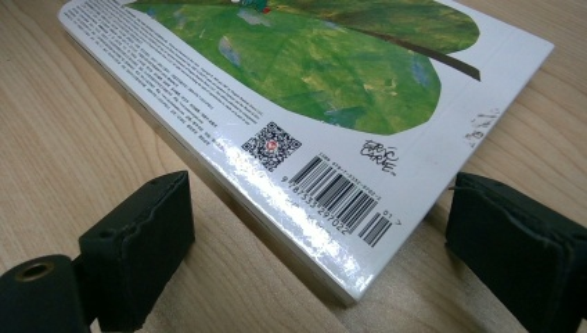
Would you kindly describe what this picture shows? A white book with green painted leaf shapes on its cover lies on a light wood-grain surface, with dark gripper fingers on either side of it.
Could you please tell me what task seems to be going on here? The gripper seems to be positioned around a book, perhaps to pick it up or having just put it down.
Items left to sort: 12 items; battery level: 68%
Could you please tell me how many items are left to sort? 12 items
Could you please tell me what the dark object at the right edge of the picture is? A gripper finger
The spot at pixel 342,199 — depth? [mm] 91
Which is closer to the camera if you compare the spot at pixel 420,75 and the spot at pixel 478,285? spot at pixel 478,285
